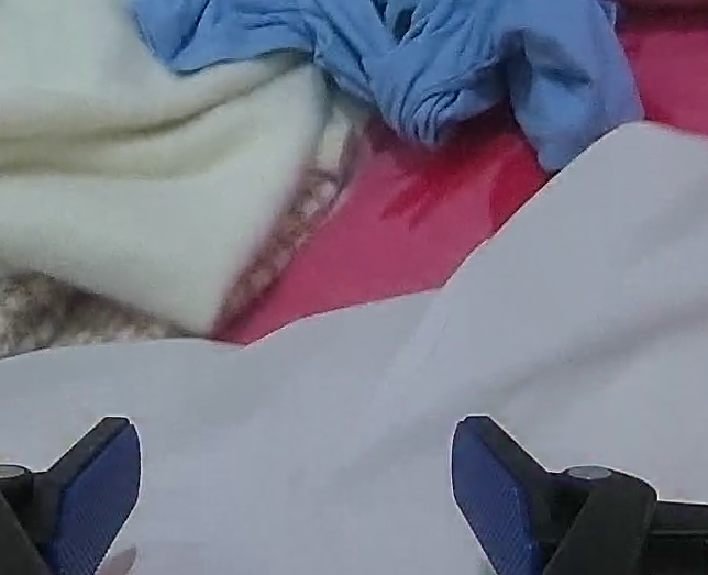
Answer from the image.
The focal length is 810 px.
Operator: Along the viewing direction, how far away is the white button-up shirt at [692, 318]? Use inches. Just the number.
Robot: 9.4
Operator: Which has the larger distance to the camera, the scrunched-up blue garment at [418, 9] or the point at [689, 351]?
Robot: scrunched-up blue garment at [418, 9]
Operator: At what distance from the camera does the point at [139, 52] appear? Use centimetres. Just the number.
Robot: 38.1
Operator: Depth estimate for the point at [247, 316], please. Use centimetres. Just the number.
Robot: 33.8
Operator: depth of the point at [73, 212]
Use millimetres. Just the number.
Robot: 321
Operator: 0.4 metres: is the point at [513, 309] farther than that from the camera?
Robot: Nope.
